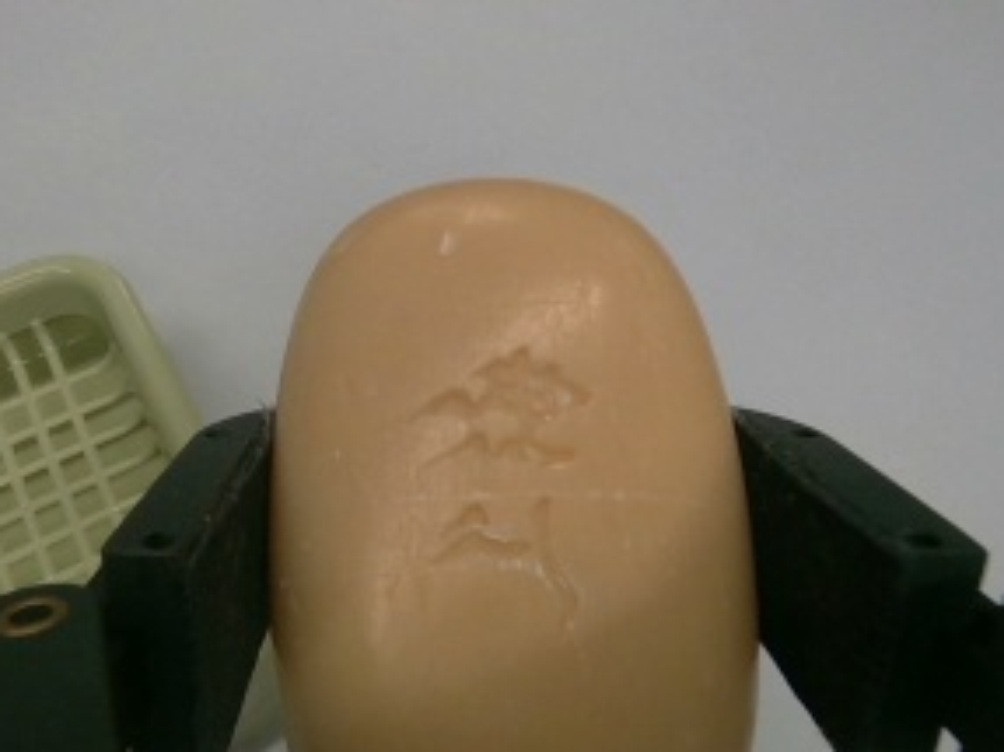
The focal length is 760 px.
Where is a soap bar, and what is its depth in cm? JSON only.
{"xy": [515, 571], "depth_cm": 7.3}
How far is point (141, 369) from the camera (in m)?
0.176
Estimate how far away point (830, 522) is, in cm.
7.4
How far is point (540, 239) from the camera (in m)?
0.085
